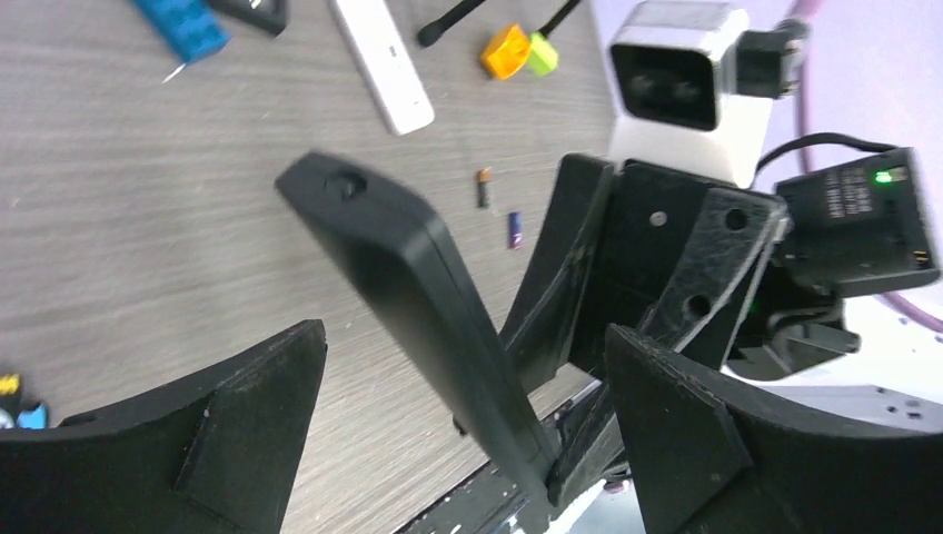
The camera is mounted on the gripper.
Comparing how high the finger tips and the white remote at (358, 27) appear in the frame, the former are lower.
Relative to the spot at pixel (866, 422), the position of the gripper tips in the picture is higher.
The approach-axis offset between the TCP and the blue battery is 306 millimeters.
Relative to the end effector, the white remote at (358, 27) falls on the left.
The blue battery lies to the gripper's right.
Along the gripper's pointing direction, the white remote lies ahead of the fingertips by 349 millimeters.
